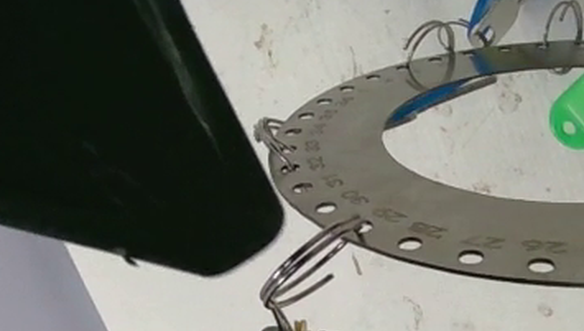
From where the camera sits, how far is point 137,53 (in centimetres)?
8.2

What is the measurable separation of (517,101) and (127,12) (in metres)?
0.226

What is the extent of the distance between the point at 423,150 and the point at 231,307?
8.64 inches

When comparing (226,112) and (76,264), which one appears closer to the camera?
(226,112)

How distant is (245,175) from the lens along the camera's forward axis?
0.087 m

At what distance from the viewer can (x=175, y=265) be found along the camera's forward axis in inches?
3.35

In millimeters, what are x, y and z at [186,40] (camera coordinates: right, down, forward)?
(-12, -14, 83)

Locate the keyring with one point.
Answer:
[558, 214]

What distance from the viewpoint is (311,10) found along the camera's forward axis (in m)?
0.340

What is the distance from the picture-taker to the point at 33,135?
0.078 meters

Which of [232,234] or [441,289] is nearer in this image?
[232,234]

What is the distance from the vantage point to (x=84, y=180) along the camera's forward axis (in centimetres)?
8.0

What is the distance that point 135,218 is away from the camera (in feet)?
0.270

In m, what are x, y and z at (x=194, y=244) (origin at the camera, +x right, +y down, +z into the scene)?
(-0.011, 0.010, 0.085)

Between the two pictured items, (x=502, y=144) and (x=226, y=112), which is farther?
(x=502, y=144)

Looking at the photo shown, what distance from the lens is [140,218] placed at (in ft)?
0.270
